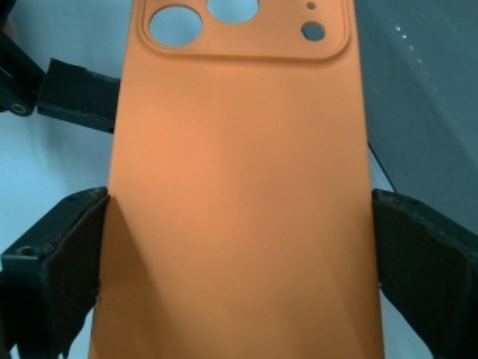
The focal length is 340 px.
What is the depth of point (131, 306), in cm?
7.8
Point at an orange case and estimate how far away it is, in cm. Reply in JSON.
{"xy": [238, 277], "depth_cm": 7.8}
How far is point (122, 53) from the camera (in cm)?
18.8
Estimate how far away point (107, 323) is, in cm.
7.7
